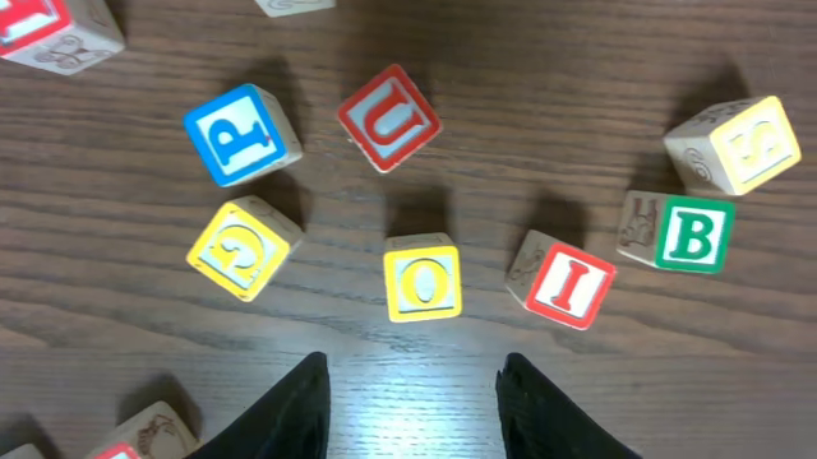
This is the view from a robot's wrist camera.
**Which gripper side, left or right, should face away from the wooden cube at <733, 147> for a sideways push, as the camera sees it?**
left

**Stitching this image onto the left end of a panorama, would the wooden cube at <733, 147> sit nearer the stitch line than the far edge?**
yes

